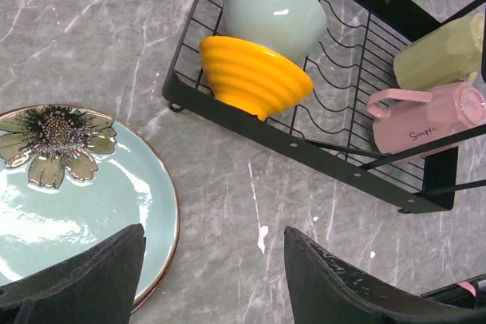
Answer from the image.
What's the approach distance from the fingertips to the pink mug in centimeters? Roughly is fine. Spell it out.
=> Twenty-five centimetres.
how far to the teal plate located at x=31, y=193 from the fingertips
Use centimeters. Roughly is fine. Spell it out.
=> Twenty-three centimetres.
Tell me the gap between the fingertips and the orange-yellow bowl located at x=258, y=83. Use centimeters. Roughly is fine. Spell it out.
=> Twenty-one centimetres.
